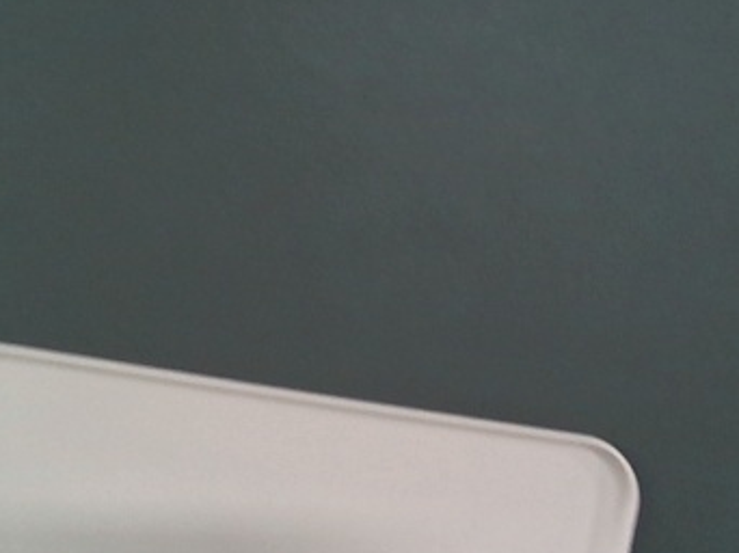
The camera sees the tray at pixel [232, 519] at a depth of 410 millimetres.
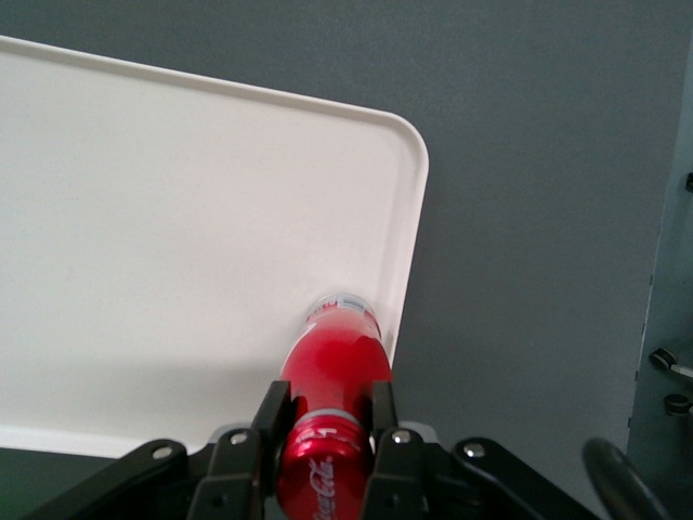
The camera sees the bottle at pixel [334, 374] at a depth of 147 millimetres.
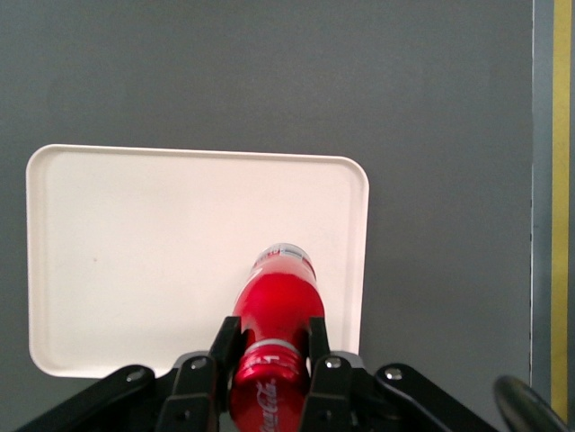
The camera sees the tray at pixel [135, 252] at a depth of 383 millimetres.
